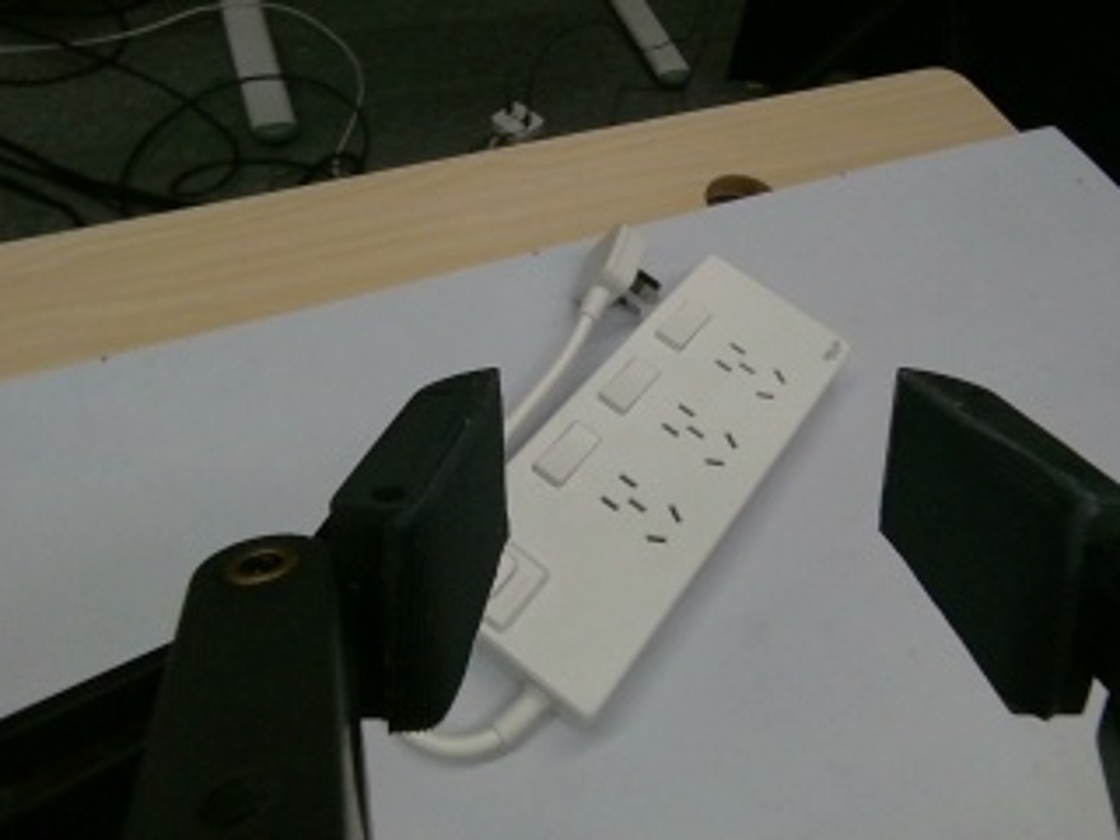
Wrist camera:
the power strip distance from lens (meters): 0.318
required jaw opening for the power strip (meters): 0.085
